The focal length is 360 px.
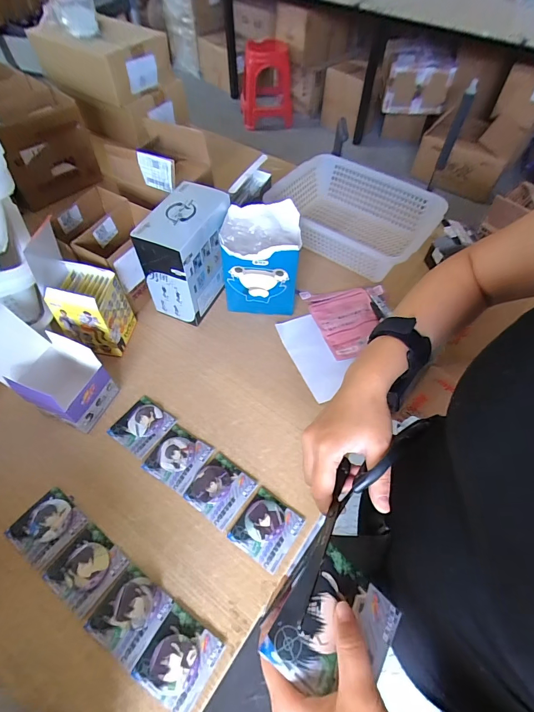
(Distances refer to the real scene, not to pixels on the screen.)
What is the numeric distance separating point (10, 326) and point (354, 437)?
21.31 inches

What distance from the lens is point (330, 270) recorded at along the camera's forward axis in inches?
32.80

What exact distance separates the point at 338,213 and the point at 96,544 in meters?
0.886

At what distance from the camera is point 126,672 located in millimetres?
438

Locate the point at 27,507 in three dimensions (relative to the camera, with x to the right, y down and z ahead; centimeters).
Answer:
(-36.0, 22.8, 54.3)

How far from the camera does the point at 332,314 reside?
74.3cm

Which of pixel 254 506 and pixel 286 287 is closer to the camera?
pixel 254 506

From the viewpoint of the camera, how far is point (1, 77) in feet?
3.277

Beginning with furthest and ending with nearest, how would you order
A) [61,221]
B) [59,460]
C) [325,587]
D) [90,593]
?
[61,221] > [59,460] > [90,593] > [325,587]

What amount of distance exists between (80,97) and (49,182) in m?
0.339

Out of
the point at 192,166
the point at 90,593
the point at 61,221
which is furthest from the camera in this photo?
the point at 192,166

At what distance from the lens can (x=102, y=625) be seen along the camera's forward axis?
459mm

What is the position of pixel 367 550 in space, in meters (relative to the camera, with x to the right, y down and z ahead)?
(0.092, 0.178, 0.332)

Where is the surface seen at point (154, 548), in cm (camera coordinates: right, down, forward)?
(-16.0, 27.4, 51.5)

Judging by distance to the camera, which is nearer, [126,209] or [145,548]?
[145,548]

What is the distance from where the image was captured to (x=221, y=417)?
62.6 cm

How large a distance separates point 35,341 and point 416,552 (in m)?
0.602

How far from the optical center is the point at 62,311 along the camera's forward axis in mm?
599

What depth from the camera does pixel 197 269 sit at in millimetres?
651

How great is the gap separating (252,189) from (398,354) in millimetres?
681

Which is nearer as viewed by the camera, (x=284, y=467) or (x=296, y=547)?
(x=296, y=547)

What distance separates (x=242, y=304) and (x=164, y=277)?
161 mm

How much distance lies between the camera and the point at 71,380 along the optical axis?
631 mm
